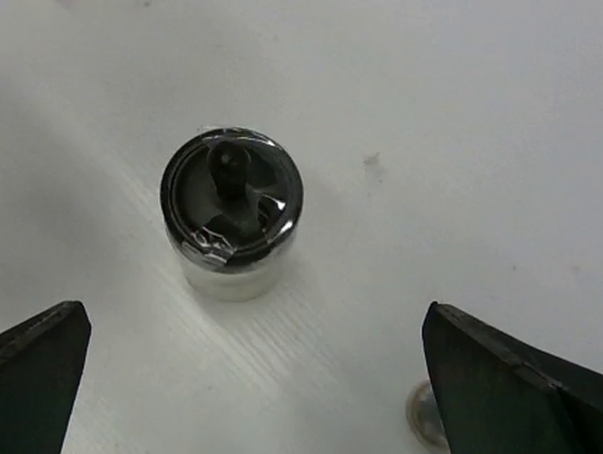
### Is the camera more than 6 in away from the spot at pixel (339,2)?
yes

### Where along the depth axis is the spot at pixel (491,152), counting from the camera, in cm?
38.1 cm

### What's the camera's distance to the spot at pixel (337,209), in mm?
358 mm

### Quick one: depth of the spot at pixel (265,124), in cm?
36.8 cm

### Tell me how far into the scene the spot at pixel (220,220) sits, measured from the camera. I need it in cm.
23.8 cm

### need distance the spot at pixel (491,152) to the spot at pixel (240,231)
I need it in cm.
21.3 cm

